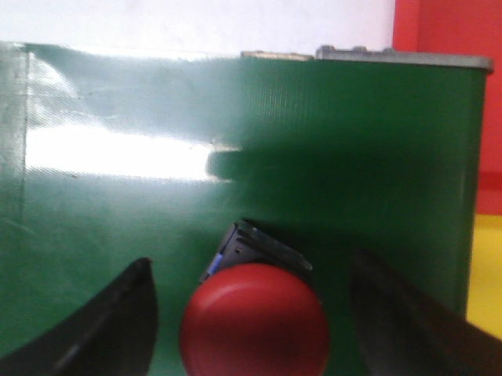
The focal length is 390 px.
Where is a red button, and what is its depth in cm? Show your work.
Location: (256, 329)
Opposite edges: (183, 319), (325, 319)
Apparent span = 325 − 183 = 142 px
Real span ≈ 3.9 cm
Depth = focal length × real span / apparent span = 390 × 3.9 / 142 = 10.7 cm
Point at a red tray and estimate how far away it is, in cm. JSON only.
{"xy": [455, 27], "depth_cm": 23.8}
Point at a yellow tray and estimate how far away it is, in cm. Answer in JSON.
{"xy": [488, 273], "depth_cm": 23.9}
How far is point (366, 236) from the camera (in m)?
0.171
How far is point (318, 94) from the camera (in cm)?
17.1
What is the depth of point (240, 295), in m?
0.104
